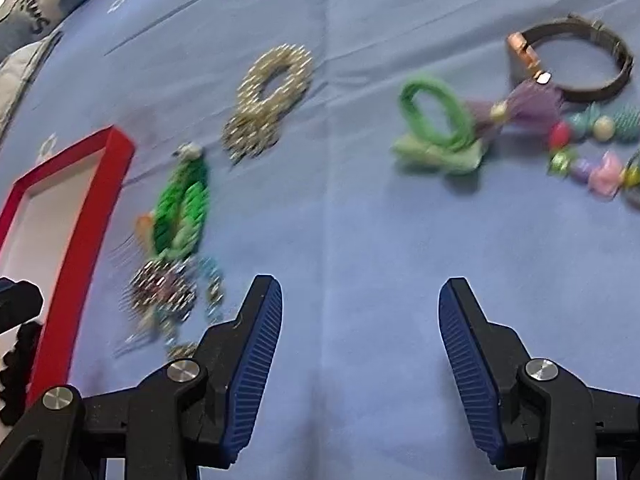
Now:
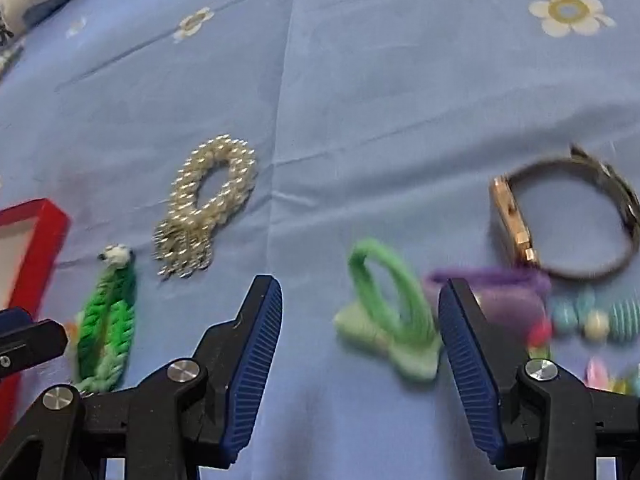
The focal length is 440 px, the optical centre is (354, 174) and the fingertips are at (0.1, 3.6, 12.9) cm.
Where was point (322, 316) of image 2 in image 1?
[379, 156]
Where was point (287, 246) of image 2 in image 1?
[346, 112]
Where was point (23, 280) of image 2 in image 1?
[89, 207]
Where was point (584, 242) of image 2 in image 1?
[587, 75]
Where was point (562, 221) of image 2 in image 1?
[568, 63]
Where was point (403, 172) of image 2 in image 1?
[438, 46]
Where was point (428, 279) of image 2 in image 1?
[465, 105]
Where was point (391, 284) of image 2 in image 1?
[438, 105]
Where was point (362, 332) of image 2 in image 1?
[415, 149]
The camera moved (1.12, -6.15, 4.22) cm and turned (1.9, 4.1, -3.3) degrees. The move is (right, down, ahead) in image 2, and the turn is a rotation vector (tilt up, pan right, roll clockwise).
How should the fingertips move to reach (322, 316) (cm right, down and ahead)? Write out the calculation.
Match in image 1: (379, 156)
Lens distortion: small
Corrected for the turn = (379, 156) rotated by (-1.9, -4.1, 3.3) degrees = (348, 171)
Shift in y = 171 − 316 = -145 px
Pixels from centre = 171 − 174 = -3 px
Depth = (focal length × move down − pixels from centre × move ahead) / shift = (440 × (-6.15) − (-3) × 4.22) / (-145) = (-2706 − (-12.66)) / (-145) = -2693.34 / (-145) = 18.6 cm
Right of the camera ≈ -1.4 cm
Down from the camera ≈ 6.2 cm
From the fingertips = (right, down, depth) − fingertips = (-1.4, 6.2, 18.6) − (0.1, 3.6, 12.9) = (-1.5, 2.6, 5.7) cm
Between the fingers? no
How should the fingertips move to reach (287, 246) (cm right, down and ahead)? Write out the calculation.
Match in image 1: (346, 112)
Lens distortion: small
Corrected for the turn = (346, 112) rotated by (-1.9, -4.1, 3.3) degrees = (318, 125)
Shift in y = 125 − 246 = -121 px
Pixels from centre = 125 − 174 = -49 px
Depth = (focal length × move down − pixels from centre × move ahead) / shift = (440 × (-6.15) − (-49) × 4.22) / (-121) = (-2706 − (-206.78)) / (-121) = -2499.22 / (-121) = 20.7 cm
Right of the camera = (x − centre x) × depth / focal length = (287 − 354) × 20.7 / 440 = -3.2 cm
Down from the camera = (y − centre y) × depth / focal length = (246 − 174) × 20.7 / 440 = 3.4 cm
From the fingertips = (right, down, depth) − fingertips = (-3.2, 3.4, 20.7) − (0.1, 3.6, 12.9) = (-3.3, -0.2, 7.8) cm
Between the fingers? no
